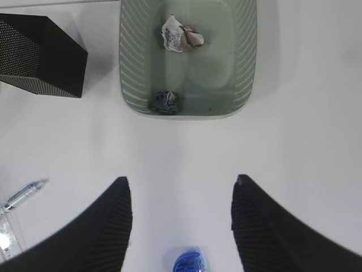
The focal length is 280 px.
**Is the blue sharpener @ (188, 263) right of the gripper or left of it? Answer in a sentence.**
To bring the tool in line with the blue sharpener @ (188, 263), nudge it right.

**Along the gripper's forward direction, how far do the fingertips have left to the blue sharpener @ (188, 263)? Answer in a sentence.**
The fingertips would draw even with the blue sharpener @ (188, 263) after a forward move of 15.1 centimeters.

